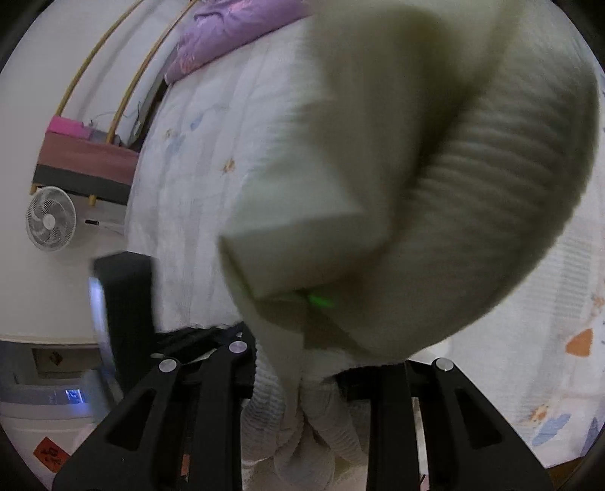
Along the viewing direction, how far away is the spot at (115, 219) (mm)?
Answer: 1380mm
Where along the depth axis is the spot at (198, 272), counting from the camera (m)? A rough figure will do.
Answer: 0.48m
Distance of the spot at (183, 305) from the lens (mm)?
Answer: 507mm
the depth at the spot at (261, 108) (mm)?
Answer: 421mm
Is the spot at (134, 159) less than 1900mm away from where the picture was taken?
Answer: yes
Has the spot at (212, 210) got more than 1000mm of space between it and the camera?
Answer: no
